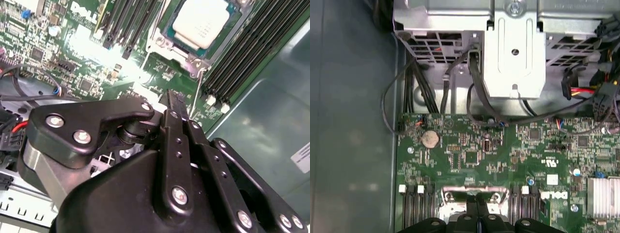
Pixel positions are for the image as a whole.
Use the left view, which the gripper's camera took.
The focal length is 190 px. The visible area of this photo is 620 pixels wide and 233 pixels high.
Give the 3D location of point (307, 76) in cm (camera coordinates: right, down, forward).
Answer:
(13.0, -3.3, 16.1)

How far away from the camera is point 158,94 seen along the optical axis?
22.9 cm

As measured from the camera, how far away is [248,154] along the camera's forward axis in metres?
0.180

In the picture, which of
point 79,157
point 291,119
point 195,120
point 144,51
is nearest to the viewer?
point 79,157

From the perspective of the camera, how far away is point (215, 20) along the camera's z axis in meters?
0.179

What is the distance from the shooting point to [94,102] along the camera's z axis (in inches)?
3.77

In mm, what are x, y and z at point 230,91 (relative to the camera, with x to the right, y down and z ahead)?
(88, -28, 221)

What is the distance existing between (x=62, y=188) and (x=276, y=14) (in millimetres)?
225

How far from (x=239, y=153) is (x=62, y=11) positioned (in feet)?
0.729

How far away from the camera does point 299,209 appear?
122 millimetres

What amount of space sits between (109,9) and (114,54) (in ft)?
0.153

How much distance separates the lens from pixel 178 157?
8.6 cm

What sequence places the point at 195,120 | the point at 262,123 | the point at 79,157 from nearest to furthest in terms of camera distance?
the point at 79,157
the point at 262,123
the point at 195,120

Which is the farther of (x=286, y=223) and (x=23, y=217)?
(x=23, y=217)

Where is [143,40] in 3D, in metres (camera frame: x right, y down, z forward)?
(-0.011, -0.077, 0.196)

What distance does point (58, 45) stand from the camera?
0.199 metres

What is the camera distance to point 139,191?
66 mm

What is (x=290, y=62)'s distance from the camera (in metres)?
0.185

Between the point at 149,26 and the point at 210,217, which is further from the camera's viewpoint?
the point at 149,26

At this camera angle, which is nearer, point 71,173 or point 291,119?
point 71,173

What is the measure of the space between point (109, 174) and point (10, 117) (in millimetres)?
173

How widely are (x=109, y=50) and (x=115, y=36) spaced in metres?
0.018
